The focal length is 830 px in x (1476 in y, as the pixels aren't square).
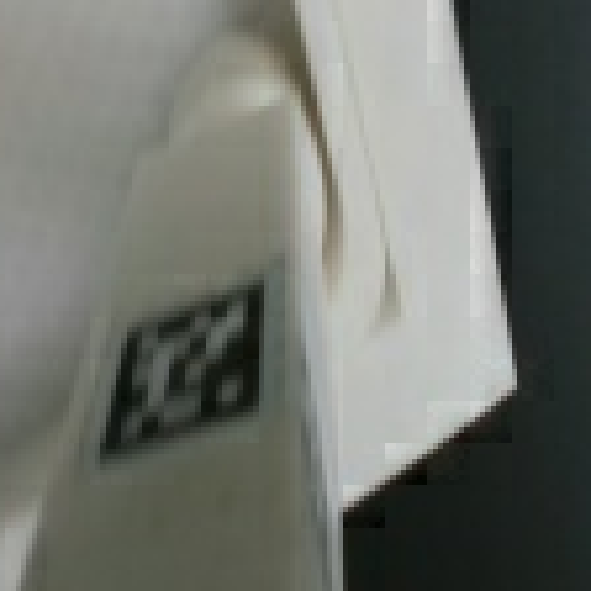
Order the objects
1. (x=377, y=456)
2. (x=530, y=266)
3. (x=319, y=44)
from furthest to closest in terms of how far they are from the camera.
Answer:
(x=530, y=266)
(x=377, y=456)
(x=319, y=44)

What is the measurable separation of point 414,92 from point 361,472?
0.051m

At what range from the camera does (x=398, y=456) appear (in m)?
0.189

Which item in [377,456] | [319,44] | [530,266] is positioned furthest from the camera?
[530,266]

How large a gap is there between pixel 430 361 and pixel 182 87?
0.213 feet

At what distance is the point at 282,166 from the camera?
0.481 ft

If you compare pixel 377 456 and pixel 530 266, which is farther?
pixel 530 266

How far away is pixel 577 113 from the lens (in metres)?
0.205

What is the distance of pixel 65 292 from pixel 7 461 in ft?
0.087

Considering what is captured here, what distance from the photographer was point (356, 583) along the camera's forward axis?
0.229 m

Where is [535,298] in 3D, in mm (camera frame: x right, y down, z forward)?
(61, 0, 215)

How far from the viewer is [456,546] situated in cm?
22.9

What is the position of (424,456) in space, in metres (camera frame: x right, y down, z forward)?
(0.034, 0.024, 0.222)

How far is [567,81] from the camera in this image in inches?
7.98

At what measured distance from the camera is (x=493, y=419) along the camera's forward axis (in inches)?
8.72

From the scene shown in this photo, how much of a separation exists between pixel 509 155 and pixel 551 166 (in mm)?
11

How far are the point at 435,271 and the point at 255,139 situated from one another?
0.048 meters

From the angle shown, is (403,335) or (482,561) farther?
(482,561)

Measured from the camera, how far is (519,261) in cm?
21.2

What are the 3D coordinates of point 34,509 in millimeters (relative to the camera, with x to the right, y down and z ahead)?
(-58, 27, 182)

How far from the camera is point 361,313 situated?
0.180 metres

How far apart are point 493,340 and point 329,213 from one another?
0.040 m

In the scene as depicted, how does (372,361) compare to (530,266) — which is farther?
(530,266)
